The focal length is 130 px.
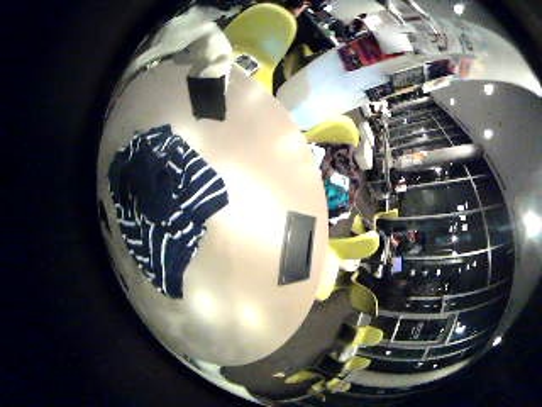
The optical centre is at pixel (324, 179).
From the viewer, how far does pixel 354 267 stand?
55.23 inches

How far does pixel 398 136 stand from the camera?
5382 millimetres

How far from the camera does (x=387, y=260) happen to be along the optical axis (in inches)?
55.79

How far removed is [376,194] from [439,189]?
354.7 cm

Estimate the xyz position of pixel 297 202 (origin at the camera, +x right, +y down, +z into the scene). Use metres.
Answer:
(-0.092, 0.077, 0.408)

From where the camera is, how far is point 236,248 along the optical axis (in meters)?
0.228

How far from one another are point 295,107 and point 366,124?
268.4 centimetres

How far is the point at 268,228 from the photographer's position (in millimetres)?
308

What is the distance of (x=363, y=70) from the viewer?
2.304 ft

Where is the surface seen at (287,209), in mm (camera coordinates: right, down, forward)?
(-115, 91, 369)

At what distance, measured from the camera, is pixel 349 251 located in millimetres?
893

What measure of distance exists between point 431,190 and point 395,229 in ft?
14.156

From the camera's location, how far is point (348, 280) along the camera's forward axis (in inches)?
62.74

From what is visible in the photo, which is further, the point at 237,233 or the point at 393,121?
the point at 393,121

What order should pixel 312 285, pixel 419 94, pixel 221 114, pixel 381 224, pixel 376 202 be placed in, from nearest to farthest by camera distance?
pixel 221 114 → pixel 312 285 → pixel 381 224 → pixel 376 202 → pixel 419 94

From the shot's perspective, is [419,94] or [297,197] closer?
[297,197]

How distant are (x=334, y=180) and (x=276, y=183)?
45.6 centimetres

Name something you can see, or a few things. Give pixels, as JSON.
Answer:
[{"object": "garment", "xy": [165, 204]}]
